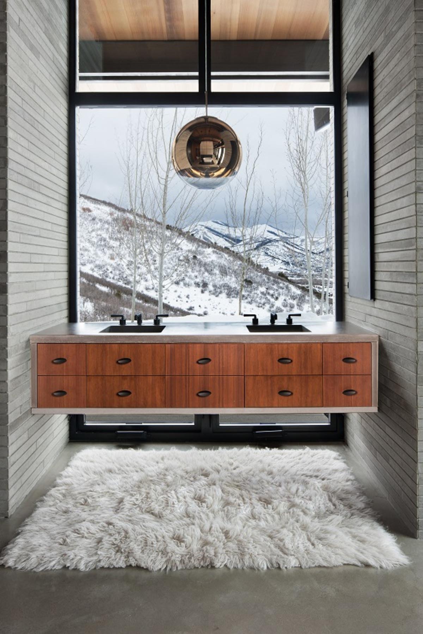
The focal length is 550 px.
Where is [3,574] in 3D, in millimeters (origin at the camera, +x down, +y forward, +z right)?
(1145, 2457, -923)

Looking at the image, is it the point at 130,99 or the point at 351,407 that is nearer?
the point at 351,407

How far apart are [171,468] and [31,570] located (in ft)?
4.17

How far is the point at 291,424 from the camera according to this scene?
4387 millimetres

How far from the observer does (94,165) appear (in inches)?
173

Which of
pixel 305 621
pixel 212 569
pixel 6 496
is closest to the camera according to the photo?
pixel 305 621

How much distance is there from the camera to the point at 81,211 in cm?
444

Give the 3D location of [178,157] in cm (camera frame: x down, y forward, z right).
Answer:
(-76, 264, -16)

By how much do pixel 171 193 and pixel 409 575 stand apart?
313cm

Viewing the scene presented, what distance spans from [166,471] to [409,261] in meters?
1.97

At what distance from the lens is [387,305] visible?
3223 mm

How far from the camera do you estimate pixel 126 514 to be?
9.60 feet

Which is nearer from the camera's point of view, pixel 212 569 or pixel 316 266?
pixel 212 569

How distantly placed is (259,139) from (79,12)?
5.64 feet

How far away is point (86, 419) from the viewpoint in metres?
4.45

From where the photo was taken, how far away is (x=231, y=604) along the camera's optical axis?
224 cm

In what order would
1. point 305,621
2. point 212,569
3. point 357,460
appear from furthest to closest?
point 357,460 > point 212,569 > point 305,621

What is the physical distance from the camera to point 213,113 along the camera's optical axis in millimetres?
4398

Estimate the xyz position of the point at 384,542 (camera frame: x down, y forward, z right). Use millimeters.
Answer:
(1088, 2670, 833)

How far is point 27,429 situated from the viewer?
11.1ft

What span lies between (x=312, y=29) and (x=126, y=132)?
5.49 feet

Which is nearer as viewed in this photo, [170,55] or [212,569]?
[212,569]

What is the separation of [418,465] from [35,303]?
244 cm
